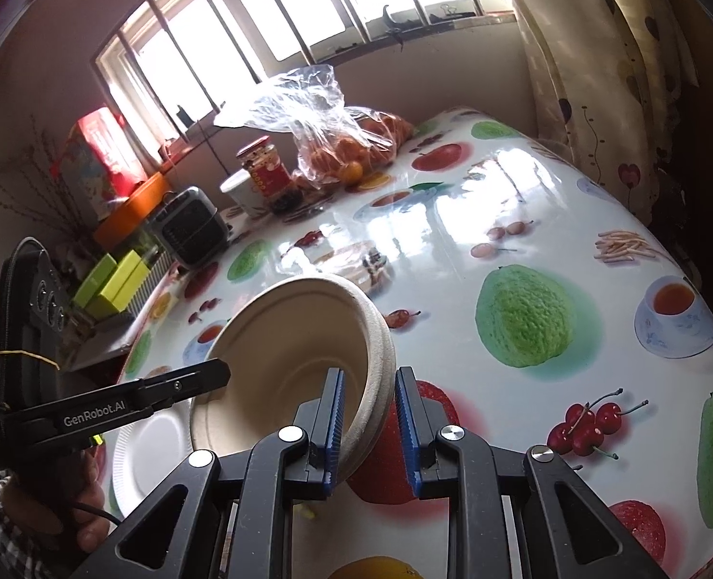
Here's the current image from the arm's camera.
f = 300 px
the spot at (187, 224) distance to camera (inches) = 18
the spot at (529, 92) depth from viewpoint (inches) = 20
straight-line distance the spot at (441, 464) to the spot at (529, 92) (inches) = 31
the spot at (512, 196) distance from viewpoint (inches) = 11
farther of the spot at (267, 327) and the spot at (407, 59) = spot at (407, 59)
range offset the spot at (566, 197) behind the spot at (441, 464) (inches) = 6
